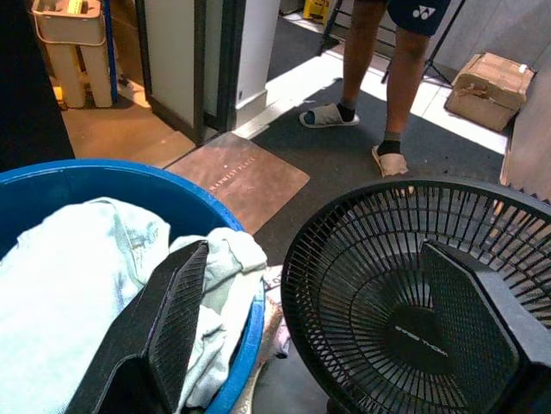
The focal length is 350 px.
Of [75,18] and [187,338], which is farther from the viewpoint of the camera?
[75,18]

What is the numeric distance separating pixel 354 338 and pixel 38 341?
308 millimetres

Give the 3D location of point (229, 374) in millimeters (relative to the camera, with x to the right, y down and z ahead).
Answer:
(-34, 123, 253)

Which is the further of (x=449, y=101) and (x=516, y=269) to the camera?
(x=449, y=101)

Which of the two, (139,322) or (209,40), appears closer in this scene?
(139,322)

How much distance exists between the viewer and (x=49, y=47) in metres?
1.05

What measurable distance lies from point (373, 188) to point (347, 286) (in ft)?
0.40

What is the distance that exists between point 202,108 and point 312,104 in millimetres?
540

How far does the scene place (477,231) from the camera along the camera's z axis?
0.28 metres

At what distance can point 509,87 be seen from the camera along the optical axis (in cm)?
148.3

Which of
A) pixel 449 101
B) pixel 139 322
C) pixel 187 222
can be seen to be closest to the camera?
pixel 139 322

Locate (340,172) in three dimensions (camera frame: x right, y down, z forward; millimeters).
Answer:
(216, -111, 1189)

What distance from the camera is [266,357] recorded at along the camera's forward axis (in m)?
0.71

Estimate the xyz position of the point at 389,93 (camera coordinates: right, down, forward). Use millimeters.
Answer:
(375, -370, 1160)

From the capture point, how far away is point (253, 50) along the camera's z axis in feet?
3.69

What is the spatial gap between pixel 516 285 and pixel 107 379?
0.33 m

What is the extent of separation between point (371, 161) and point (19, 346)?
3.873 ft

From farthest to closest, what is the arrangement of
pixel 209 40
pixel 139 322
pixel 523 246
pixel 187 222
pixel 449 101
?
1. pixel 449 101
2. pixel 209 40
3. pixel 187 222
4. pixel 523 246
5. pixel 139 322

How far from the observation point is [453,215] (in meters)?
0.29

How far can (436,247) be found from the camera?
10.4 cm

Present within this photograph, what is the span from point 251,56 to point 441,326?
1.16m

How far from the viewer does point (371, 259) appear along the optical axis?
353mm

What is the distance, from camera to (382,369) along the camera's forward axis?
39.2 cm
